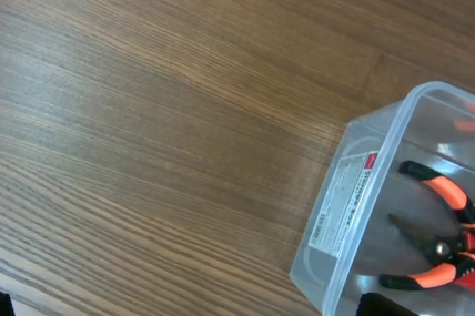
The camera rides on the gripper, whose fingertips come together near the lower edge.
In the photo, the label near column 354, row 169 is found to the right of the gripper.
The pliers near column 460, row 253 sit 337 mm from the gripper's fingertips.
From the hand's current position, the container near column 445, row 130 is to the right.
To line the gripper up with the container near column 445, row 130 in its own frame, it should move 244 mm right and 31 mm down.
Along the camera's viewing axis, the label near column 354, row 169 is 260 mm out.
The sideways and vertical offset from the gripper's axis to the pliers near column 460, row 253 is 247 mm right and 127 mm down.
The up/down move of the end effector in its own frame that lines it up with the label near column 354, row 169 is 33 mm down.
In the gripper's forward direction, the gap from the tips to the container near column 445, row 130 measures 256 mm.
